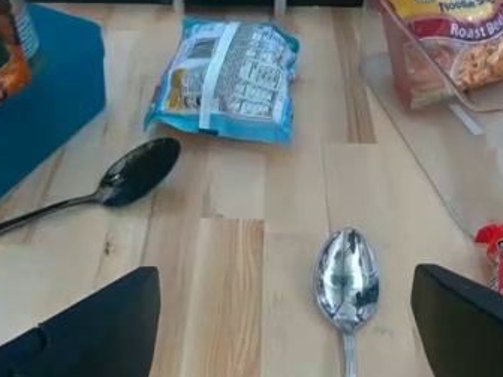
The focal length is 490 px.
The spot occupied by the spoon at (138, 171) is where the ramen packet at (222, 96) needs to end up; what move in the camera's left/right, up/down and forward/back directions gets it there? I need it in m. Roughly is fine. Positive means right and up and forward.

[-0.06, -0.06, -0.04]

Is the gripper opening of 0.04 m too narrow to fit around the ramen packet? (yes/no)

yes

